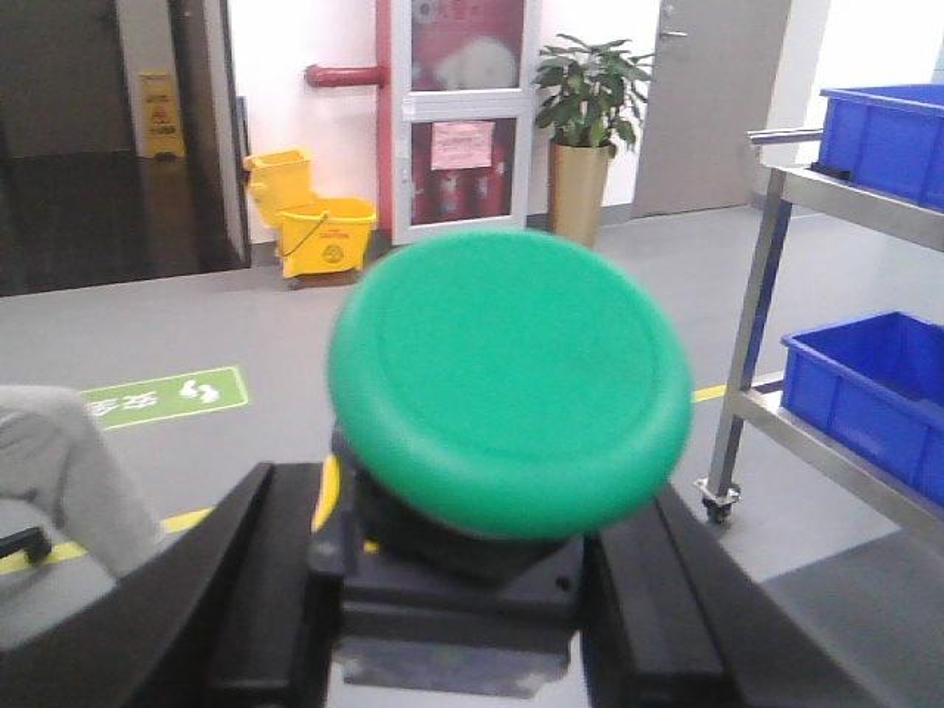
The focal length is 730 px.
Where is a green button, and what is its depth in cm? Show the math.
Location: (509, 382)
Endpoints: (329, 384), (689, 384)
Size in the image = 689 - 329 = 360 px
Actual size ~ 4.2 cm
Depth = focal length * actual size / size in the image = 730 * 4.2 / 360 = 8.5 cm
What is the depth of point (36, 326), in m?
2.744
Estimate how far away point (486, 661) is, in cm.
9.8
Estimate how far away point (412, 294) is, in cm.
9.0
